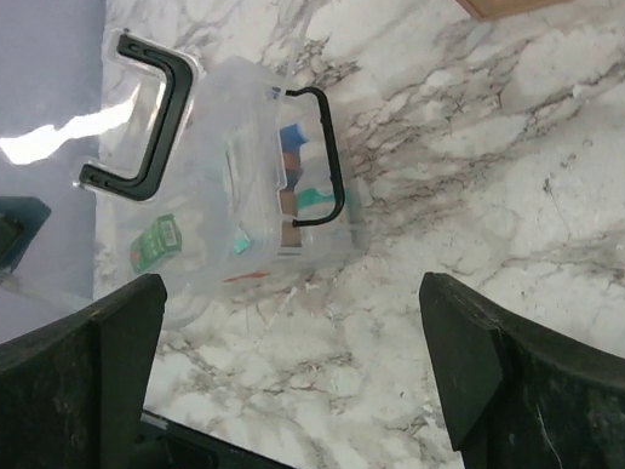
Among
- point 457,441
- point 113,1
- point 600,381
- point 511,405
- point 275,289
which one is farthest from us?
point 113,1

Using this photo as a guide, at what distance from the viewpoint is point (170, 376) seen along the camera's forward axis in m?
0.62

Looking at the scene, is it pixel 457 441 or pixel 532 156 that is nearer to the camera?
pixel 457 441

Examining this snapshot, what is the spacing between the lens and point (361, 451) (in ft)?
1.35

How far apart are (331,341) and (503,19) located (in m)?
0.30

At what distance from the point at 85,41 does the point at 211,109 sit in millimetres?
600

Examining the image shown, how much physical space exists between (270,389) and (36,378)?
1.421ft

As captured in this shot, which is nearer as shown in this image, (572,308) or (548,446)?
(548,446)

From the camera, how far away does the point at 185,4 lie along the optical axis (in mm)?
639

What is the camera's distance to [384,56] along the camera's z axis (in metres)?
0.41

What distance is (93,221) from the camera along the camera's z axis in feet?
2.62

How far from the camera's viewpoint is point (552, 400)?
0.07 m

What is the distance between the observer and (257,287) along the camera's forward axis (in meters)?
0.51

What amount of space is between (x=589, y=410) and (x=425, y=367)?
0.33m

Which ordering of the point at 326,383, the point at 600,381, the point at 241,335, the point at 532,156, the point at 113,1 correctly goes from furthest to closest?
1. the point at 113,1
2. the point at 241,335
3. the point at 326,383
4. the point at 532,156
5. the point at 600,381

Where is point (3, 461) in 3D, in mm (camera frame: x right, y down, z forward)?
(-45, 33, 70)

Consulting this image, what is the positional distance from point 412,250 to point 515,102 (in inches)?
5.31

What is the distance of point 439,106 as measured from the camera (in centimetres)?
37.7

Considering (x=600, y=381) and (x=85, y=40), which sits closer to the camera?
(x=600, y=381)

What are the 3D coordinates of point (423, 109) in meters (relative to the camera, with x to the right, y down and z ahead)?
(0.091, -0.102, 0.387)

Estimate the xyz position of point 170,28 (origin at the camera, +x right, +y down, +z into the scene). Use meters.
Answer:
(-0.201, -0.290, 0.662)

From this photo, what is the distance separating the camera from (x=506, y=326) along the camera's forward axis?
0.10 metres

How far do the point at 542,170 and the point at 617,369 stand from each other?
0.28 m
